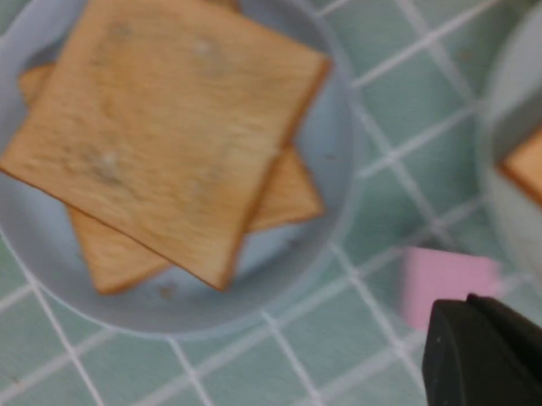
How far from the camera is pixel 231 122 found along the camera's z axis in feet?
0.78

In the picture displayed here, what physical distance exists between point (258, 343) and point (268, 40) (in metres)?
0.15

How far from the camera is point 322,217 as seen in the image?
252 millimetres

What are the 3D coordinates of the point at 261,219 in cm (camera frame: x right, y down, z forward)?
(-0.5, 0.8, 24.5)

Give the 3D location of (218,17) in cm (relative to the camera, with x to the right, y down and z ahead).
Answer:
(-2.4, -8.7, 24.2)

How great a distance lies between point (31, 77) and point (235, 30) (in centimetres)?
10.5

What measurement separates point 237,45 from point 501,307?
174 millimetres

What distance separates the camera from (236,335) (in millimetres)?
259

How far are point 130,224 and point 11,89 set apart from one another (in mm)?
99

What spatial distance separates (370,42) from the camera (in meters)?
0.27

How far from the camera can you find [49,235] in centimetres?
26.0

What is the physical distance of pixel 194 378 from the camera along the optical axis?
25.9cm

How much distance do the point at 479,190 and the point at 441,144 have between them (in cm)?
2.9

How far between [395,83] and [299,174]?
2.87 inches

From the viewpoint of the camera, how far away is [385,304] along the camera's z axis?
0.26 meters

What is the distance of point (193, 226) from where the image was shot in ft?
0.76

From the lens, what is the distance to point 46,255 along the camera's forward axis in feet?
0.84

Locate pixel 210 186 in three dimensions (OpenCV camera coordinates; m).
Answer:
(-0.028, -0.008, 0.235)
